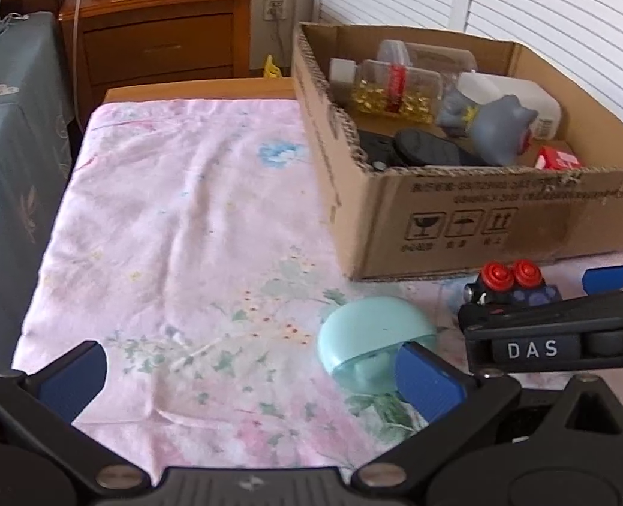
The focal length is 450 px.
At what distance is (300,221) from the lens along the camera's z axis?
0.283 metres

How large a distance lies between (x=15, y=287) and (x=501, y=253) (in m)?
0.510

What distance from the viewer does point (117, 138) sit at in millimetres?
330

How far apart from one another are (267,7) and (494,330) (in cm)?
149.0

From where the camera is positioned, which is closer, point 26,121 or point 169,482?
point 169,482

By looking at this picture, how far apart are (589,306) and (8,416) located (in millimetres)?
192

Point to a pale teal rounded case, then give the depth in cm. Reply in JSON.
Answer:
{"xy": [370, 335], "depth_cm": 20.3}

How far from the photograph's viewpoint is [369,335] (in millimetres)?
203

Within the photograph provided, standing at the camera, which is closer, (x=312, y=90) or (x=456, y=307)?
(x=456, y=307)

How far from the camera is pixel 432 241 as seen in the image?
0.234 m

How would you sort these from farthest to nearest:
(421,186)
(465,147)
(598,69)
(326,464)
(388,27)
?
1. (598,69)
2. (388,27)
3. (465,147)
4. (421,186)
5. (326,464)

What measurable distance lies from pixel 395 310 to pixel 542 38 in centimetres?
62.0

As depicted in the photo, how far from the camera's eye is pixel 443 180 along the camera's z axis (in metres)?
0.203

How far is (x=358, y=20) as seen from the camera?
3.766 ft

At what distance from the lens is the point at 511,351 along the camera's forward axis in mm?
158

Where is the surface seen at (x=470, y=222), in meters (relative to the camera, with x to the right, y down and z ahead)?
(0.086, -0.016, 0.230)

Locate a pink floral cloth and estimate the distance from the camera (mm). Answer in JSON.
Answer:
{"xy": [190, 221], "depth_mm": 272}

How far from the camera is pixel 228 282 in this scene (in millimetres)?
243

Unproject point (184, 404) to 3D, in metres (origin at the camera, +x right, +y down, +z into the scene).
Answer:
(-0.056, 0.070, 0.190)
